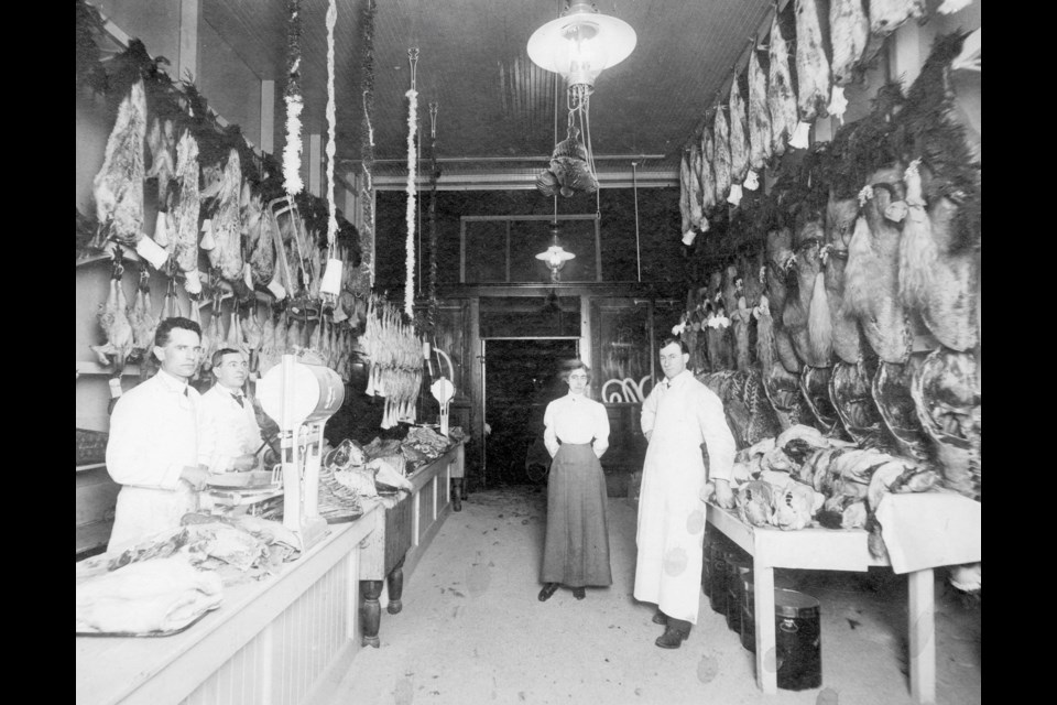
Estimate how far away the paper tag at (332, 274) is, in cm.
389.5
